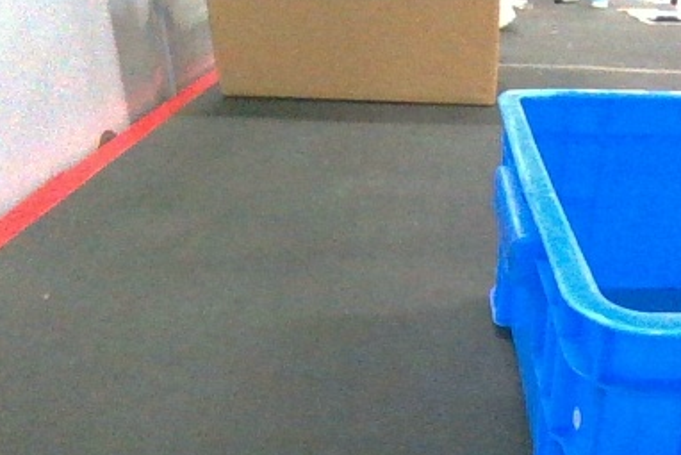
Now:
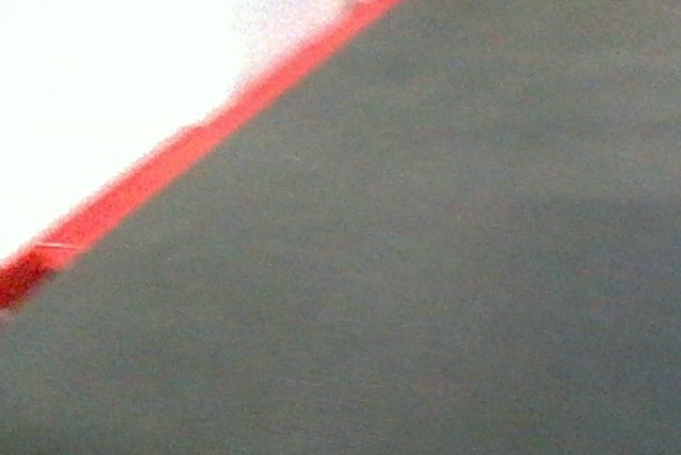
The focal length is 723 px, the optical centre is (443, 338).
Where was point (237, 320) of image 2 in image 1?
out of view
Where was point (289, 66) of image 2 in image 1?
[36, 199]
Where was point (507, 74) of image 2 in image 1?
[267, 200]
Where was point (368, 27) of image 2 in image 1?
[121, 158]
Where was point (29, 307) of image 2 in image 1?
out of view
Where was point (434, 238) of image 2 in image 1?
[204, 367]
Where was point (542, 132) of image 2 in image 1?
[305, 256]
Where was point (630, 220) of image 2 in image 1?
[392, 333]
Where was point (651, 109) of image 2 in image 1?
[403, 229]
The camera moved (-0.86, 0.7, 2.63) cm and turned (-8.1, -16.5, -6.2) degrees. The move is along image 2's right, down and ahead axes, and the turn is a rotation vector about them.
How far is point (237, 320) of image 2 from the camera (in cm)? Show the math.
In image 1: out of view, so can't triangulate
Depth by eye: about 46.9 cm
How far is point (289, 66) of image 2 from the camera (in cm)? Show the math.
In image 1: (36, 199)
Lens distortion: small
Corrected for the turn = (36, 199) rotated by (8.1, 16.5, 6.2) degrees = (288, 80)
Parallax in y = 80 - 66 = 14 px
Pixels from centre = 80 - 338 = -258 px
Depth = (focal length * move down - pixels from centre * move ahead) / parallax = (723 * 0.7 - (-258) * 2.63) / 14 = (506.1 - (-678.54)) / 14 = 1184.64 / 14 = 84.6 cm
